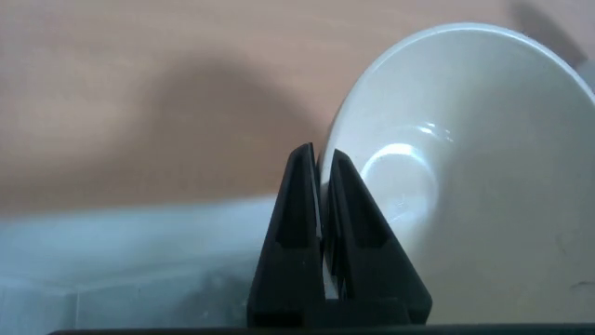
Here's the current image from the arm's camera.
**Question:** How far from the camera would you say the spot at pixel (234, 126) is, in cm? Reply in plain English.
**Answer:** I'd say 23.6 cm.

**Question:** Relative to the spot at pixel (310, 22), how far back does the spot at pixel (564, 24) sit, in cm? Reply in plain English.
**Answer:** Around 27.9 cm, I think.

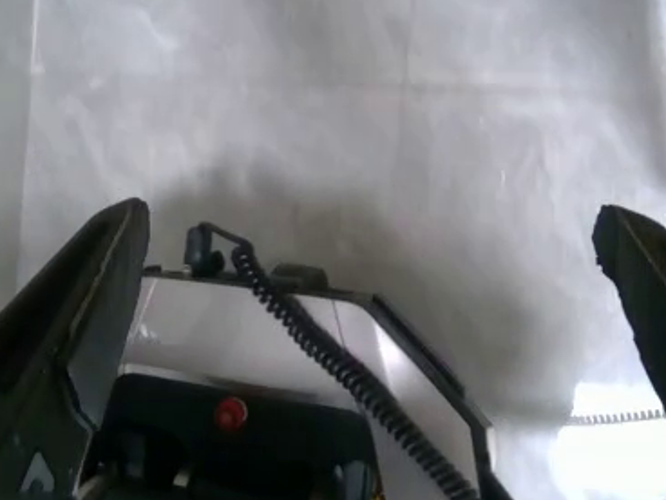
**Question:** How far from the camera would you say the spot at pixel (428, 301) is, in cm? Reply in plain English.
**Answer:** I'd say 75.2 cm.

